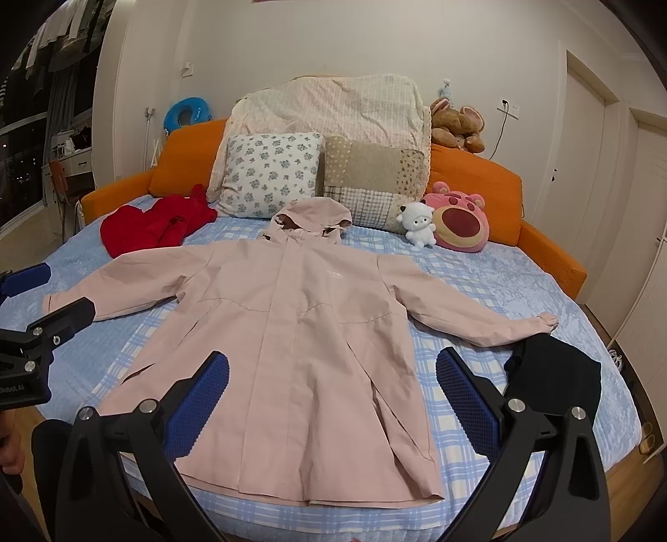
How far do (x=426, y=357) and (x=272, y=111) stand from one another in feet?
4.100

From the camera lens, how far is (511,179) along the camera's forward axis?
103.7 cm

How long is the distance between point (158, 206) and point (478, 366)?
3.764 ft

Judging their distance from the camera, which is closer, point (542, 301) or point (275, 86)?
point (542, 301)

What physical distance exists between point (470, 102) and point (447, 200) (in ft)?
2.457

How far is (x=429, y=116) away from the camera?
1001 mm

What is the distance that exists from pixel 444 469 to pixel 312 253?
1.916 feet

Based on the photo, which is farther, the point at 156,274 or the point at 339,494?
the point at 156,274

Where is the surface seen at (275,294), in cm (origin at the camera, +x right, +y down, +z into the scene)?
(-12.3, 3.6, 53.6)

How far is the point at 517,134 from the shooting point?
1.092m

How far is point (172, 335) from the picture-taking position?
41.1cm

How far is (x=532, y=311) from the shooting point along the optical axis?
0.602 m

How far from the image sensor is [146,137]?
1.177 meters

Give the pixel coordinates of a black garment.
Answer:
[555,375]

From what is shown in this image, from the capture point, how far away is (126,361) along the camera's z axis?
343 millimetres

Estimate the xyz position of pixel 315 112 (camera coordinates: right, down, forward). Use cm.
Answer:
(-8.7, -77.3, 103.5)

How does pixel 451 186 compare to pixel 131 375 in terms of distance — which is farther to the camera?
pixel 451 186

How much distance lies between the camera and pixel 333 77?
1.051m
